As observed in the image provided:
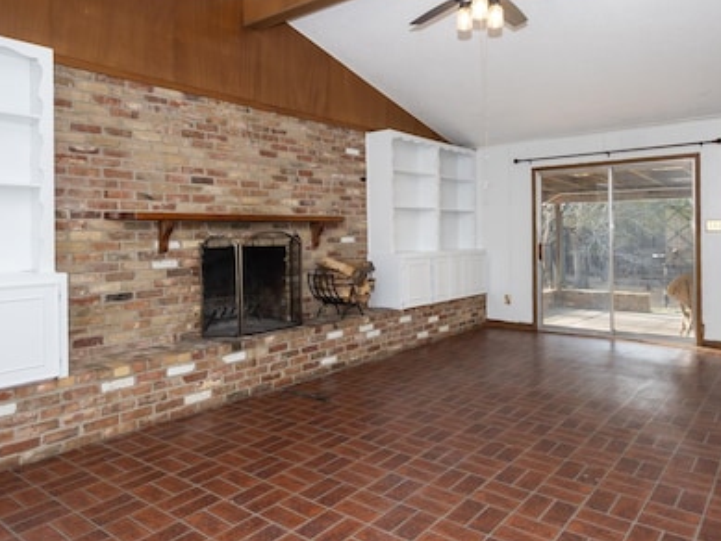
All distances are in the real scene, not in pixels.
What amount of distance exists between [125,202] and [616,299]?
5.36 m

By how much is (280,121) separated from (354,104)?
104 cm

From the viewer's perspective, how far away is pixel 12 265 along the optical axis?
3.38 metres

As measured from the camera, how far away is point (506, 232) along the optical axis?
22.7ft

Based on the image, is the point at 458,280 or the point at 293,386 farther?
the point at 458,280

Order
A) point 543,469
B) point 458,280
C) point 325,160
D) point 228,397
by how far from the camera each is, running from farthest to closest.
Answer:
point 458,280 > point 325,160 > point 228,397 > point 543,469

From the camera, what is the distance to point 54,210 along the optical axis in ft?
11.3

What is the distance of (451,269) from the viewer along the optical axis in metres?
6.33

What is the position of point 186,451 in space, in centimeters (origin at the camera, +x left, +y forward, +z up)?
(103, 338, -108)

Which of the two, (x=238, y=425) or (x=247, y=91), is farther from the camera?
(x=247, y=91)

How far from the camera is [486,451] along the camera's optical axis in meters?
3.19

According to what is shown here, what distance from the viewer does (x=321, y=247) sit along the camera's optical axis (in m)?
5.32

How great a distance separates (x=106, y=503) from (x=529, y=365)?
3.65 meters

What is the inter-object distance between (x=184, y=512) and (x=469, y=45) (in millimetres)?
4188

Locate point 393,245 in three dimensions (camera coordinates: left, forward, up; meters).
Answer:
(-0.39, 5.76, 0.29)

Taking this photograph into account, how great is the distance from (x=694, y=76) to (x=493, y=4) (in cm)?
292

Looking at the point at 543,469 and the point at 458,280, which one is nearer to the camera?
the point at 543,469

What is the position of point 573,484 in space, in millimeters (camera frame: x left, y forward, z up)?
(-1110, 2733, -1096)

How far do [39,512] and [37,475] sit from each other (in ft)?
1.53

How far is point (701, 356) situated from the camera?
5199 mm

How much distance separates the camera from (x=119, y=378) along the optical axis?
3.60 meters

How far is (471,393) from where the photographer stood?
4.27 meters

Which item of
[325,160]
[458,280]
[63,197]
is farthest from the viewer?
[458,280]
